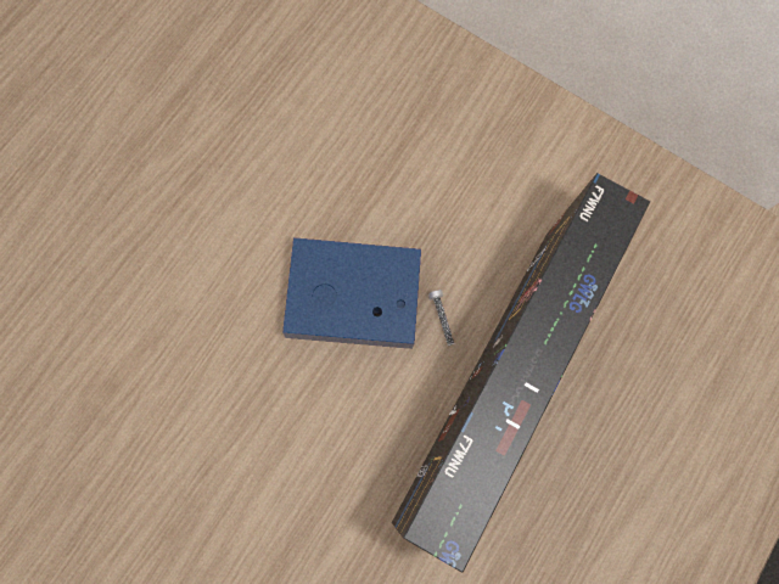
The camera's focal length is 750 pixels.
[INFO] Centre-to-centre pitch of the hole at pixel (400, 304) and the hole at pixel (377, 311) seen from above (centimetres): 1.8
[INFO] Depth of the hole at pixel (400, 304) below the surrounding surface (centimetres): 0.5
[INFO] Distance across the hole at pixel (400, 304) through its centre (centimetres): 0.7
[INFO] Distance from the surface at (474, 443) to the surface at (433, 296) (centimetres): 16.1
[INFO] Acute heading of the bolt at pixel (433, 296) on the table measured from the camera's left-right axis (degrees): 74
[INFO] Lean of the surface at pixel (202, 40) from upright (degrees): 90
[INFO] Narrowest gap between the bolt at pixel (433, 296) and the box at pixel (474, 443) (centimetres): 2.1
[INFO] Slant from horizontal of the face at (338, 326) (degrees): 0
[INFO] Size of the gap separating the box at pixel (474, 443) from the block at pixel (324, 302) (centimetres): 4.7
